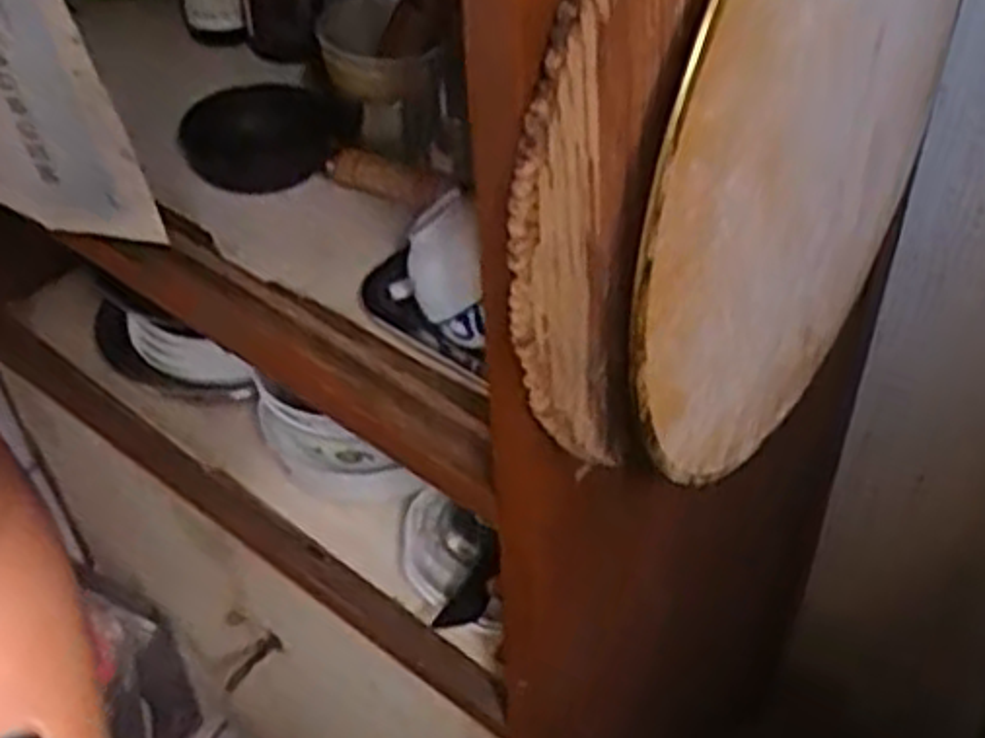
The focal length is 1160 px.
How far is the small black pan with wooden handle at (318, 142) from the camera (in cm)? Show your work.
Edge pixels: (182, 153), (448, 180)
Real size ≈ 20.0 cm
Size in the image = √((448 - 182)² + (180 - 153)²) = 267 px
Depth = focal length × real size / size in the image = 1160 × 20.0 / 267 = 86.9 cm
